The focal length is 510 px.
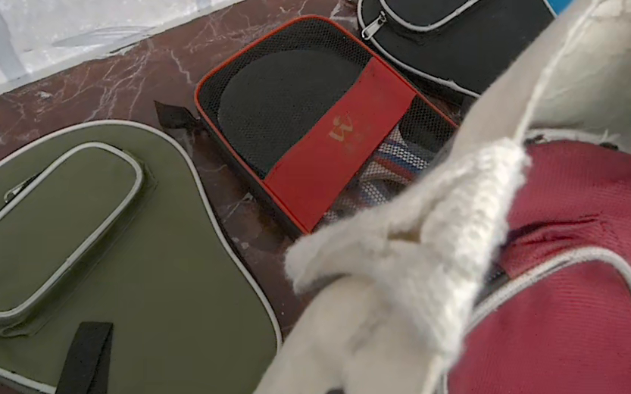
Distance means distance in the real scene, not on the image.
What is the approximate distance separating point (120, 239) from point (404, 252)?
371mm

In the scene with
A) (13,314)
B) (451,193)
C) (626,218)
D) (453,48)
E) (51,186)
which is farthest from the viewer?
(453,48)

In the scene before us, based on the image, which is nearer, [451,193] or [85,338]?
[451,193]

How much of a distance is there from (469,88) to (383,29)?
10.6cm

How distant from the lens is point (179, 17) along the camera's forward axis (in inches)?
23.09

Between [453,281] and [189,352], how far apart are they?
0.326 meters

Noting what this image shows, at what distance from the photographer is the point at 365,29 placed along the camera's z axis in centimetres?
51.2

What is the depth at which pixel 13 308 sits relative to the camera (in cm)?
38.3

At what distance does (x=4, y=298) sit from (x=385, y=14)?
0.395 metres

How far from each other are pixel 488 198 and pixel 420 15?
0.464 metres

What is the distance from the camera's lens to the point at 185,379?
0.365 meters

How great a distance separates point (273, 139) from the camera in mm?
441

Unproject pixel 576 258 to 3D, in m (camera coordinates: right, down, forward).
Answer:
(0.083, 0.018, 0.159)

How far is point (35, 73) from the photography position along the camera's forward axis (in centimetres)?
53.2

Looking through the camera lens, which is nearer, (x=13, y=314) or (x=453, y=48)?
(x=13, y=314)

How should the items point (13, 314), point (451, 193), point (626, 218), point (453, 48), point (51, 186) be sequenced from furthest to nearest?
point (453, 48) > point (51, 186) > point (13, 314) > point (626, 218) > point (451, 193)

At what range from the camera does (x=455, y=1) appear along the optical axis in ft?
1.676

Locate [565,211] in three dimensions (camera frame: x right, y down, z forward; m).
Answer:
(0.085, 0.004, 0.166)

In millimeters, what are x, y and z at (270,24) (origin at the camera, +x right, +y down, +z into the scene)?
(-47, -182, 556)

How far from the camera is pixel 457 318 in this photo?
0.248 feet

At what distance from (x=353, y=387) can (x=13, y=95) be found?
52.5 cm

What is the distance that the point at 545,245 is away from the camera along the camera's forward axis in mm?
161

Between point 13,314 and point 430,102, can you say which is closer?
point 13,314
